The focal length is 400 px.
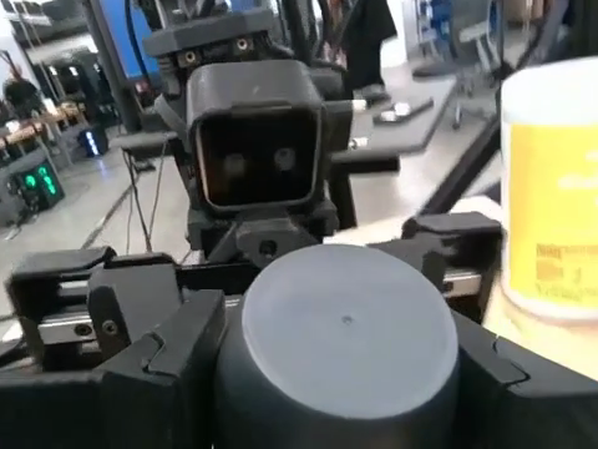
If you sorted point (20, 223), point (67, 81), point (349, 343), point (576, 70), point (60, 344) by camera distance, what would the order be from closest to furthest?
point (349, 343) < point (60, 344) < point (576, 70) < point (20, 223) < point (67, 81)

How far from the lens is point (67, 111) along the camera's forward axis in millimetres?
4864

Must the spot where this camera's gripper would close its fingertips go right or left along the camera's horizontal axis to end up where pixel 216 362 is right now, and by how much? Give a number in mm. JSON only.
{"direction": "left", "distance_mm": 18}

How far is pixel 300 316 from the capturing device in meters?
0.069

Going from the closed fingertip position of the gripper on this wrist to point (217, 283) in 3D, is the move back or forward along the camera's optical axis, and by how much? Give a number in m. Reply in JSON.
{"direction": "forward", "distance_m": 0.046}

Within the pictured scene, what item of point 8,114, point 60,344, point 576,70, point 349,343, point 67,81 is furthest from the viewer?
point 67,81

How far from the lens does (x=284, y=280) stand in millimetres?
76

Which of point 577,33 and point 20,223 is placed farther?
point 20,223

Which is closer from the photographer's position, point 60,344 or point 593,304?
point 60,344

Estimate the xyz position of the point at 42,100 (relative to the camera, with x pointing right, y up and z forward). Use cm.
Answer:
(-310.8, 150.6, 469.3)

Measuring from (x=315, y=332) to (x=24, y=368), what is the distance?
0.507 m

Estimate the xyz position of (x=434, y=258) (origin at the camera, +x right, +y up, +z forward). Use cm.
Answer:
(4.9, -1.3, 15.1)

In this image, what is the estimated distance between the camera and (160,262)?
135 millimetres

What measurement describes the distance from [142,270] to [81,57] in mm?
5871

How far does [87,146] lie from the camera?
5075mm

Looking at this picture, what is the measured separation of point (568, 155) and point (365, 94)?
0.873 m

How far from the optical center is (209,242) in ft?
0.555

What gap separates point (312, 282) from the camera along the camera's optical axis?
0.075 meters

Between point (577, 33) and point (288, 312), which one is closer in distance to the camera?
point (288, 312)

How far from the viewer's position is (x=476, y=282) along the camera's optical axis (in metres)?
0.168

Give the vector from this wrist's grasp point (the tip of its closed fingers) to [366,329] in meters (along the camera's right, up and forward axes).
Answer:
(0.008, 0.003, -0.042)

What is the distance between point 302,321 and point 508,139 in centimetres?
34.0

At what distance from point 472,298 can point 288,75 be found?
11.8 cm

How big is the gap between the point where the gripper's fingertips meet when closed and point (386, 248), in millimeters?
47

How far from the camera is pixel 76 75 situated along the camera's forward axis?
487.0 centimetres

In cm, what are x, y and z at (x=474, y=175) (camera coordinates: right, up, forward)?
(17.5, 4.9, 41.4)
